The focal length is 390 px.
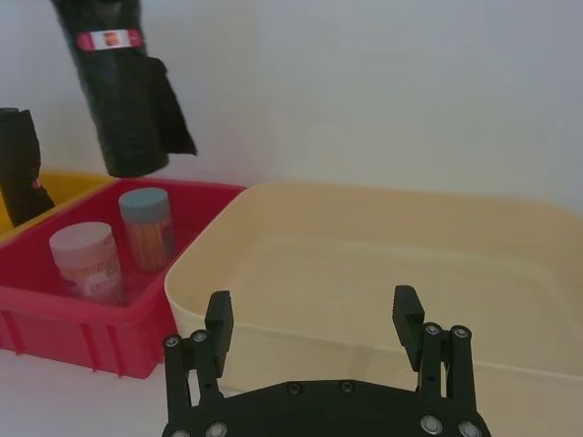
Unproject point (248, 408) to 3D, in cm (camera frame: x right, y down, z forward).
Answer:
(-1.2, 5.4, 10.9)

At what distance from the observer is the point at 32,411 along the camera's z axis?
27.1cm

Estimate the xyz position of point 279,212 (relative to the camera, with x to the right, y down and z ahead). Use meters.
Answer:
(-0.014, -0.007, 0.446)

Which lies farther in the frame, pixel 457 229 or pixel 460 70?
pixel 457 229

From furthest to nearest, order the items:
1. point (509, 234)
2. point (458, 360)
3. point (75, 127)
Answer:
point (75, 127)
point (509, 234)
point (458, 360)

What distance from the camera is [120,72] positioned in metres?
0.243

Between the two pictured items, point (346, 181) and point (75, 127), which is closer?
point (346, 181)

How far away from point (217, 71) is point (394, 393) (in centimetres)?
36.9

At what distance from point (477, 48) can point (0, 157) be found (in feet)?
1.602

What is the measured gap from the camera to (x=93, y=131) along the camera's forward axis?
1.632 ft

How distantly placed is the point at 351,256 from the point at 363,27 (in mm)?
226

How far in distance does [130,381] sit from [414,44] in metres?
0.356

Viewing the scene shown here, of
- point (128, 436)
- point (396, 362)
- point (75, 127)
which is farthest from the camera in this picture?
point (75, 127)

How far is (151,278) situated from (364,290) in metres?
0.221

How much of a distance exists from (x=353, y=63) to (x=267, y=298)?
9.21 inches

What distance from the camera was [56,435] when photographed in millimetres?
255

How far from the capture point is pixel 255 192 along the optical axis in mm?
434

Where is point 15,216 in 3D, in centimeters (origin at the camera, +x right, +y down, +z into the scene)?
(-32.8, -0.3, 45.7)

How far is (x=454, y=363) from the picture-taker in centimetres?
13.7

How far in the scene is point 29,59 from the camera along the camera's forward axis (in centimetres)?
46.3

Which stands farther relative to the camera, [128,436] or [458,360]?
[128,436]

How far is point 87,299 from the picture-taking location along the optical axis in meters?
0.338

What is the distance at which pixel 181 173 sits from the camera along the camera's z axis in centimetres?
49.1
